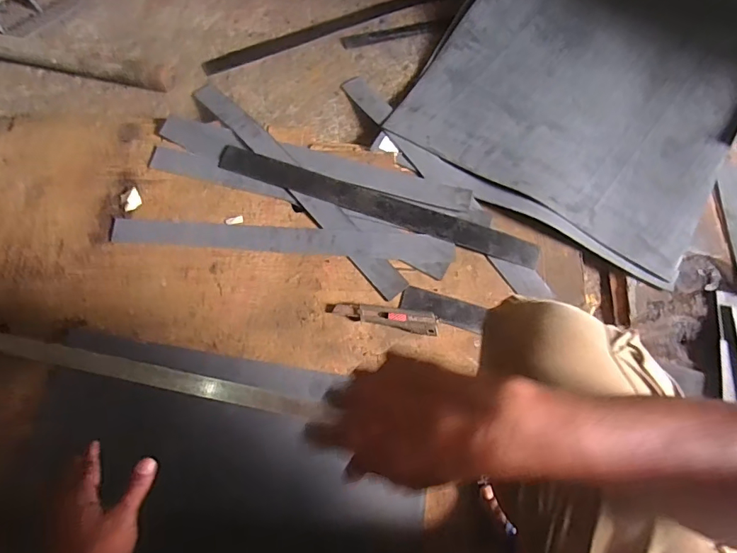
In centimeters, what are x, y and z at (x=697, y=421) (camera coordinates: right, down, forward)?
(19.8, 8.7, 27.0)

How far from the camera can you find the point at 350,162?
898 mm

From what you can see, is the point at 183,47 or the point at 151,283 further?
the point at 183,47

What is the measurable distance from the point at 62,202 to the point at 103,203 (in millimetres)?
70

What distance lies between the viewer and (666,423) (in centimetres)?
27.1

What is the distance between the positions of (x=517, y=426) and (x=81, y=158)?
94.6 cm

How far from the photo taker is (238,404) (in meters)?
0.773

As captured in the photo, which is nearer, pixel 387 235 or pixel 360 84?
pixel 387 235

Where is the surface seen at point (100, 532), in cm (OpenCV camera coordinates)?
(-24.6, 23.6, 44.6)

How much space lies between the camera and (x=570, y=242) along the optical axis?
32.71 inches

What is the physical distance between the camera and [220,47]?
102.2cm

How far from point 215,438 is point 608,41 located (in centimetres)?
114.2

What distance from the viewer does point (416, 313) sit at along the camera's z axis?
800 mm

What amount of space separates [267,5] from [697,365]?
1122 mm

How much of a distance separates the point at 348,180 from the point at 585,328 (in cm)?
58.8

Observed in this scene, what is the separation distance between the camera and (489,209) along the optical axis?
2.824 ft

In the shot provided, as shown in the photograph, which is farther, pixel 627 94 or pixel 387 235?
pixel 627 94

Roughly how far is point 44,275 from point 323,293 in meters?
0.481

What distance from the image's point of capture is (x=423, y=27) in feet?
3.405

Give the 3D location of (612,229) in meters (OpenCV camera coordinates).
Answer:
(0.454, -0.087, 0.842)

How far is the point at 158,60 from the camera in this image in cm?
98.8
